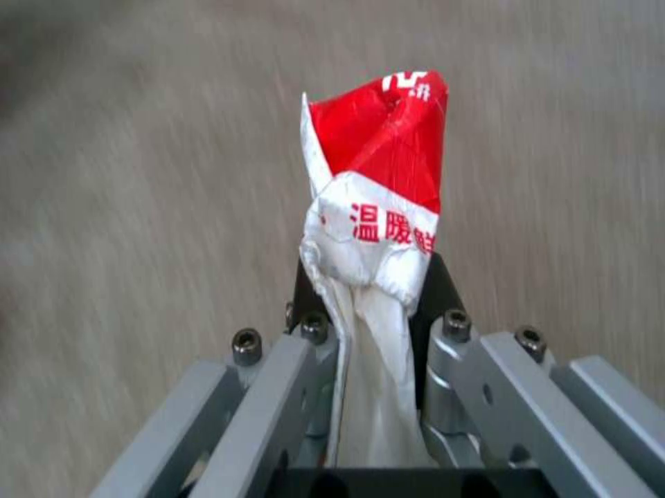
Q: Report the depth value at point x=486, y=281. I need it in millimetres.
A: 206 mm
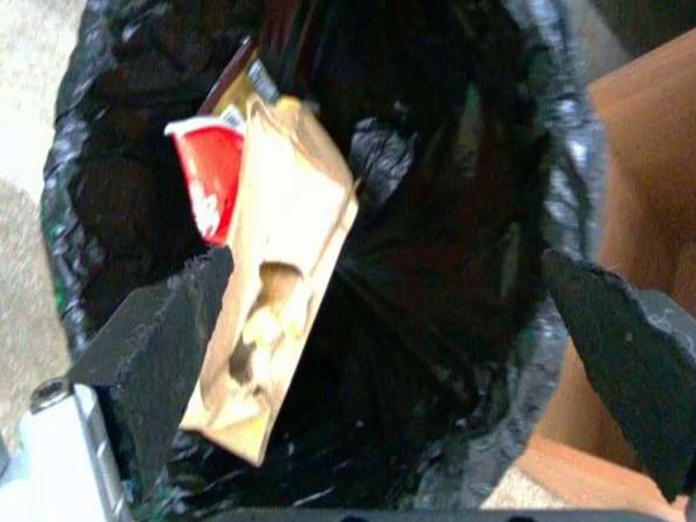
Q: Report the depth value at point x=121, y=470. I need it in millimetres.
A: 73 mm
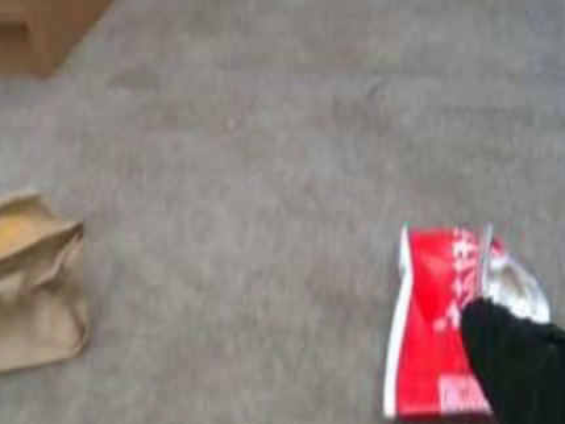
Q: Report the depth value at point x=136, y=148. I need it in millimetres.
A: 699 mm
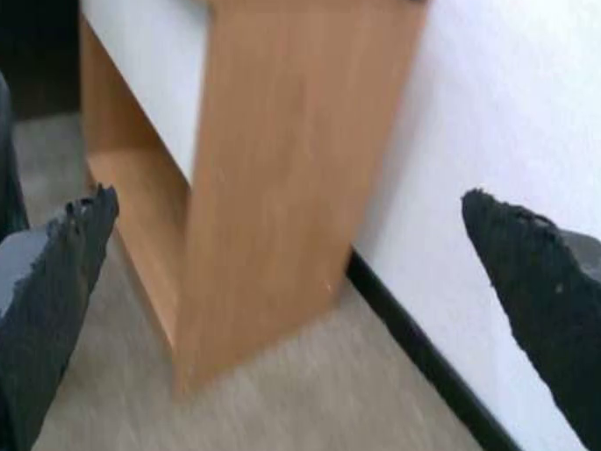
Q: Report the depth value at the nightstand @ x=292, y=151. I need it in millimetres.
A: 529 mm
